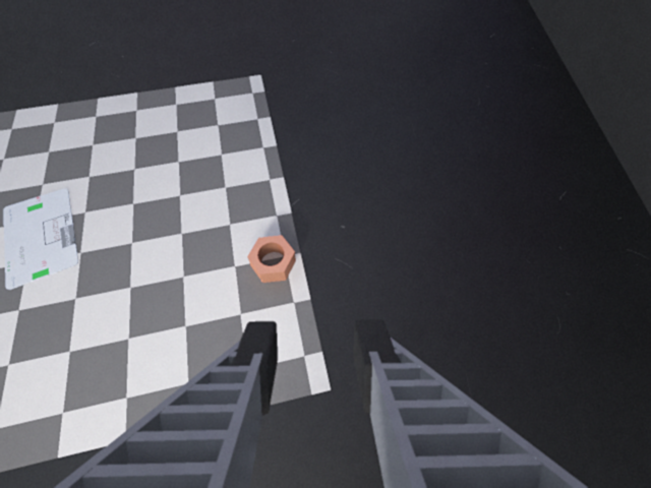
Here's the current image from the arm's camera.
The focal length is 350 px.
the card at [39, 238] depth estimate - 29.9 centimeters
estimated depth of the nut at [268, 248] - 28.6 centimeters
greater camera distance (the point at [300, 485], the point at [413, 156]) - The point at [413, 156]
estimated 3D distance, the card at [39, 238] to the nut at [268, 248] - 19.7 centimeters
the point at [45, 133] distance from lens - 35.8 centimeters
